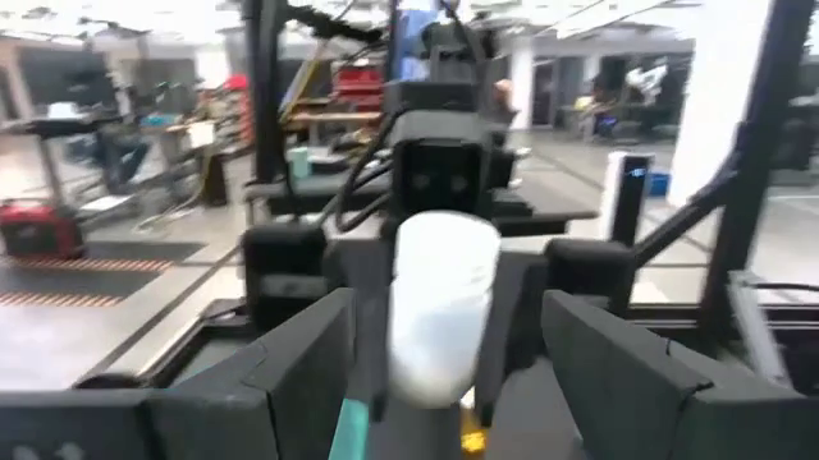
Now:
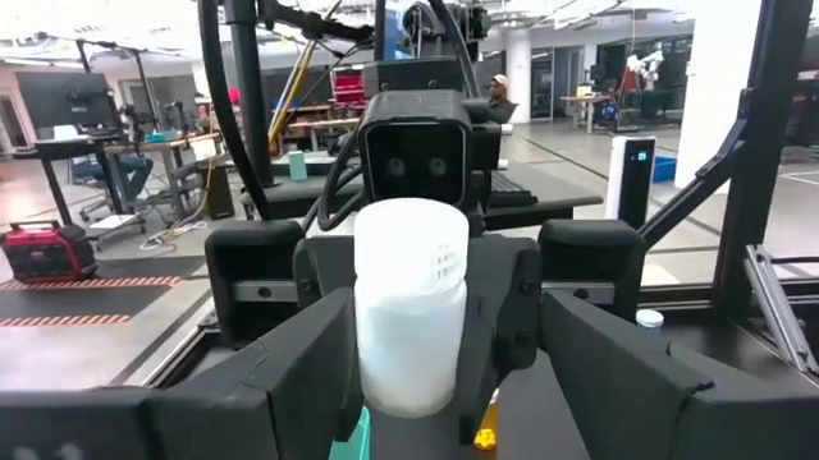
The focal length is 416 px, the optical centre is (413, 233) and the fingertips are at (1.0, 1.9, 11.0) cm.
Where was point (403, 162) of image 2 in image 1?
[429, 179]
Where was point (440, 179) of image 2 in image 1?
[459, 194]
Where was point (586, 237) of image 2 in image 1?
[586, 256]
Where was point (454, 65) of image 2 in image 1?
[473, 88]
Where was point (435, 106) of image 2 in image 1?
[460, 130]
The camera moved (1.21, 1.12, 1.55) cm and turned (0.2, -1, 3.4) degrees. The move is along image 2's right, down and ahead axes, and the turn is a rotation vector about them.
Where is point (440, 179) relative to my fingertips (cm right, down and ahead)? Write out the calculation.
Same point in image 1: (459, 194)
Lens distortion: small
Without the rotation = (459, 194) rotated by (-0.2, 1, -3.4) degrees = (464, 193)
Parallax in x = 464 − 440 = 24 px
Pixels from centre = 464 − 413 = 51 px
Depth = (focal length × move right − pixels from centre × move ahead) ÷ parallax = (416 × 1.21 − 51 × 1.55) ÷ 24 = (503.36 − 79.05) ÷ 24 = 424.31 ÷ 24 = 17.7 cm
Right of the camera = (x − centre x) × depth ÷ focal length = (440 − 413) × 17.7 ÷ 416 = 1.1 cm
Down from the camera = (y − centre y) × depth ÷ focal length = (179 − 233) × 17.7 ÷ 416 = -2.3 cm
Offset = (right, down, depth) − fingertips = (1.1, -2.3, 17.7) − (1.0, 1.9, 11.0) = (0.1, -4.2, 6.7) cm
Between the fingers? no
